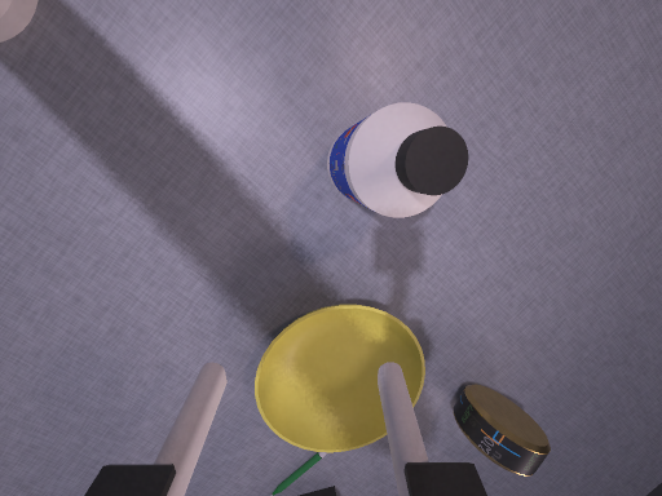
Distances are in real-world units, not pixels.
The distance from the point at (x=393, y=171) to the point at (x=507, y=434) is 27.6cm.
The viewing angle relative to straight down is 17 deg.
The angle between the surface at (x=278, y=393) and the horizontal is 44 deg.
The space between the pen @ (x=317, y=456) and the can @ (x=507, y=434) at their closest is 14.6cm.
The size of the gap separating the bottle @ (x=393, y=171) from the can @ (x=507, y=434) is 22.5cm.
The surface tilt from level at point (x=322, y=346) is 0 deg.
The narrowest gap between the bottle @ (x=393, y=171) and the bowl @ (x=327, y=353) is 8.5cm.
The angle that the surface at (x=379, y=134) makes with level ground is 55 deg.
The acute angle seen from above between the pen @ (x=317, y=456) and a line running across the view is 41 deg.
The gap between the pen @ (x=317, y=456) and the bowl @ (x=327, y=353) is 4.6cm.
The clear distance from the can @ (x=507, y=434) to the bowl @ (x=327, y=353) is 5.6cm.
